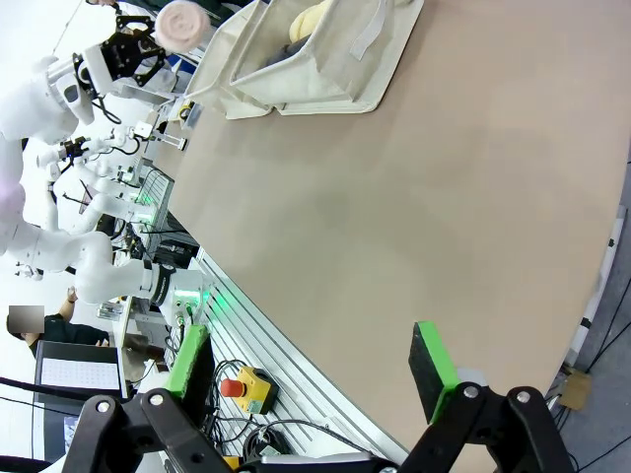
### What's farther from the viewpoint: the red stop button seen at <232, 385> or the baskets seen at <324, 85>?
The farther one is the red stop button.

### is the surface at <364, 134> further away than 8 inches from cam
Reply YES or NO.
YES.

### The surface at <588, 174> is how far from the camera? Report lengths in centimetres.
Approximately 22.8 centimetres.

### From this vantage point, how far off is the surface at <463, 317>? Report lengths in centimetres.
Close to 29.0 centimetres.

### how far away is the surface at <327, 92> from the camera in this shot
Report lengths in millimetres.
428 millimetres from the camera.

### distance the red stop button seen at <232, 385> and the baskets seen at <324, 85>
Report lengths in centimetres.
My estimate is 55.8 centimetres.

